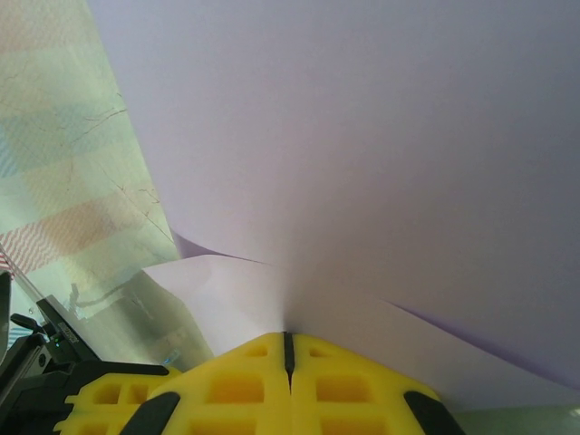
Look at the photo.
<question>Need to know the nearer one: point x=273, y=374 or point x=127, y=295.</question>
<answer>point x=273, y=374</answer>
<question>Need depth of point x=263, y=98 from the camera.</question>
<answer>6.5 centimeters</answer>
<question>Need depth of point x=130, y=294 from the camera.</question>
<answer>18.0 centimeters</answer>
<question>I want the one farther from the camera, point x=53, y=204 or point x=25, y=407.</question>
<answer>point x=53, y=204</answer>
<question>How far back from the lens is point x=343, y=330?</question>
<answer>7.8 centimeters</answer>
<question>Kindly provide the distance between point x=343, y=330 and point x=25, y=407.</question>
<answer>13.2 centimeters</answer>
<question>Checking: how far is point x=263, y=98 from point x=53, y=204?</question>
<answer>19.7 centimeters</answer>
